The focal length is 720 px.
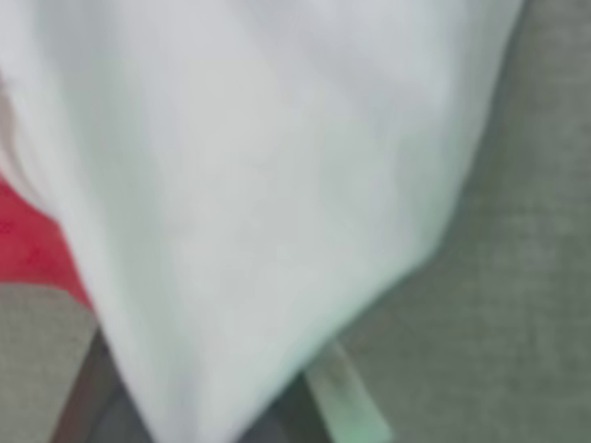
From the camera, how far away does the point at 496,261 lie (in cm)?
10.7

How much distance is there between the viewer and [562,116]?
10.2 cm

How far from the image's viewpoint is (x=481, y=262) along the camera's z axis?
0.353ft

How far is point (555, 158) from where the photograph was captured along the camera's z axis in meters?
0.103

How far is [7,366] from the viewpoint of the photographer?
5.93 inches

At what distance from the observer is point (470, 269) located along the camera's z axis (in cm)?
10.8

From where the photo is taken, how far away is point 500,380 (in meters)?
0.108

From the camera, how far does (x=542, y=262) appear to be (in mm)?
104

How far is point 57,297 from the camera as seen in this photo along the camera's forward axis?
14.4 centimetres
